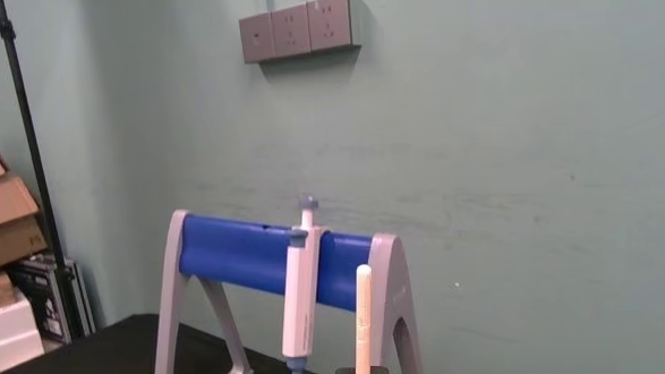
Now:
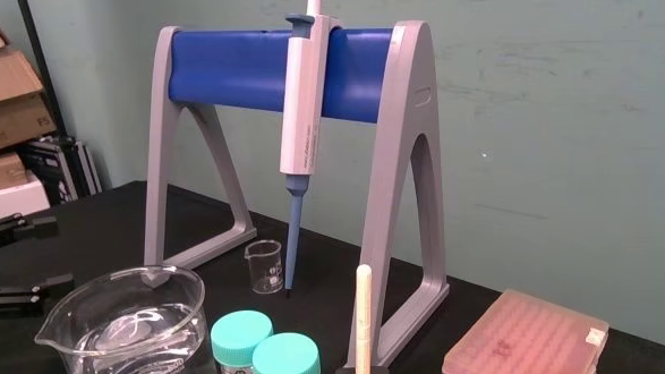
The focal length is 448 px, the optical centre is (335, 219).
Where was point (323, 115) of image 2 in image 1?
[317, 301]
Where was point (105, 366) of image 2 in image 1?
out of view
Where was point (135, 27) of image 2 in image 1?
[132, 160]
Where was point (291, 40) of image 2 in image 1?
[290, 249]
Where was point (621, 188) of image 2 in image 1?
[579, 316]
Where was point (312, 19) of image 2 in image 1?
[306, 233]
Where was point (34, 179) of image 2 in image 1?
[22, 298]
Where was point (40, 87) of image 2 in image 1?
[35, 209]
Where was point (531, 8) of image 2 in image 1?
[484, 165]
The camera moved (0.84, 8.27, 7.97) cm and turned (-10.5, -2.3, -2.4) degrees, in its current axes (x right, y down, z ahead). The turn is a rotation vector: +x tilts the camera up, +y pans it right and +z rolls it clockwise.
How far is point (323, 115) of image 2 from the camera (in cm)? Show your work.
In image 1: (317, 301)
Lens distortion: small
Without the rotation = (317, 301) rotated by (10.5, 2.3, 2.4) degrees = (334, 218)
Disparity in y = 218 - 115 = 103 px
Pixels from centre = 218 - 219 = -1 px
Depth = (focal length * move down - pixels from centre * move ahead) / disparity = (448 * 8.27 - (-1) * 7.97) / 103 = (3704.96 - (-7.97)) / 103 = 3712.93 / 103 = 36.0 cm
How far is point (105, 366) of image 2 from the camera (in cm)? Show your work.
In image 1: out of view, so can't triangulate
Depth ≈ 24.8 cm
